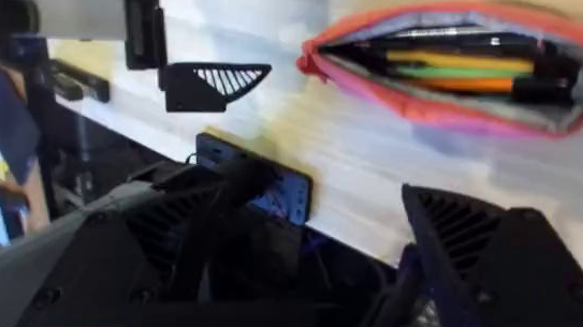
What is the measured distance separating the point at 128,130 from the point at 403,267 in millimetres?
520

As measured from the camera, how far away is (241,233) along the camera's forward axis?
200.9cm

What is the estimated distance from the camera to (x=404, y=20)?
0.263 meters

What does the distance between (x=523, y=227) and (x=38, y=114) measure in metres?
1.475

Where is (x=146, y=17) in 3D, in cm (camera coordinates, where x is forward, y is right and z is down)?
(31.5, -11.5, -11.6)

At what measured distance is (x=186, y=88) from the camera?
34.8cm

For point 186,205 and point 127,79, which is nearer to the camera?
point 186,205

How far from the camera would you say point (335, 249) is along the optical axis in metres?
1.719

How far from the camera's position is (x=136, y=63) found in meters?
0.326

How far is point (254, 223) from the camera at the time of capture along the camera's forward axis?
193.3 centimetres

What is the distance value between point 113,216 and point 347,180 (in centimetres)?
32.9

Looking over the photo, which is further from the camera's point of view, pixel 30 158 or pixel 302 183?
pixel 30 158

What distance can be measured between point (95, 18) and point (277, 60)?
0.214 m

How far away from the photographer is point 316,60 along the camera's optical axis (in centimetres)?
31.6

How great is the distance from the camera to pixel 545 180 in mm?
325

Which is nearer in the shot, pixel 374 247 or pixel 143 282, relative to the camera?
pixel 143 282

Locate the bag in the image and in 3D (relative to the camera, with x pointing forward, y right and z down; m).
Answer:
(466, 116), at (0.264, 0.120, -0.033)

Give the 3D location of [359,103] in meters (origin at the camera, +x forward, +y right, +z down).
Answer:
(0.410, 0.071, -0.063)
